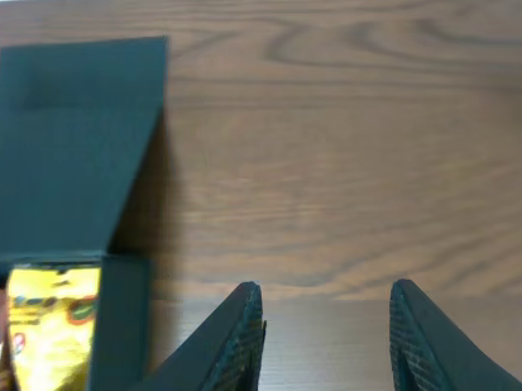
how far is the yellow pack seen at (x=51, y=295) in front of gripper along the direction its pointing
I need it in cm.
19.7 cm
Give the lateral move that would center the gripper on the yellow pack seen at (x=51, y=295). I need it in cm.
left by 23.4 cm
